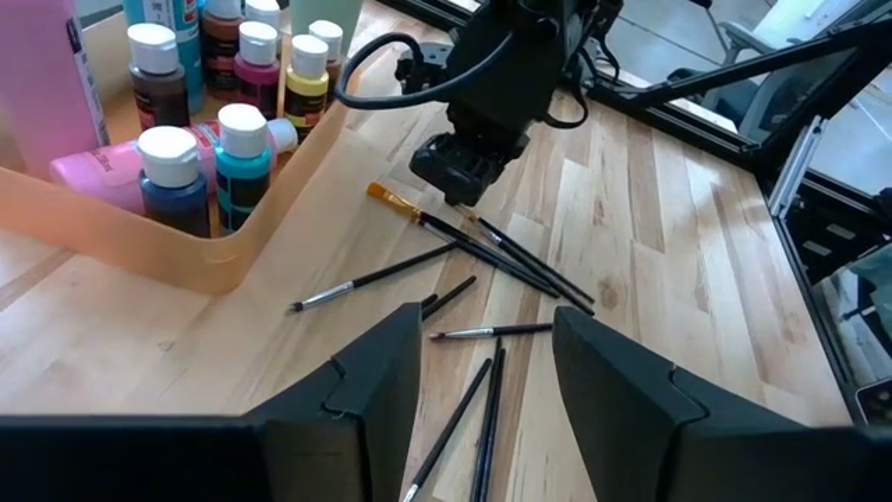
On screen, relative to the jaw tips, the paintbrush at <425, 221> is higher.
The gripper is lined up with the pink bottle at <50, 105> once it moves 247mm left and 48mm up.
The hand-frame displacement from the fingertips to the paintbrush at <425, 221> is 32mm left, 54mm down and 293mm forward.
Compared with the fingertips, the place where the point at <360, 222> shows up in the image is higher.
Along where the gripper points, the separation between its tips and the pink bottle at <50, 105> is 182mm.
